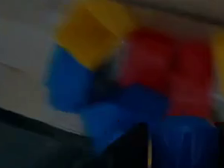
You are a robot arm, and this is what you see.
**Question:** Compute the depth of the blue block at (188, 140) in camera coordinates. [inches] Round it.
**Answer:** Approx. 3in.

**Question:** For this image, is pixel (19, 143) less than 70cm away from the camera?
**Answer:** Yes.

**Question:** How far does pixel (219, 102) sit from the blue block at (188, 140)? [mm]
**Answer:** Approx. 130mm.

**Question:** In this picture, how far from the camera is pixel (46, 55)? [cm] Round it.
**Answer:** Approx. 25cm.

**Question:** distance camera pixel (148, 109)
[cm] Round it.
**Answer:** Approx. 17cm.

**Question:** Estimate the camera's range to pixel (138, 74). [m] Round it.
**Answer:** Approx. 0.18m.

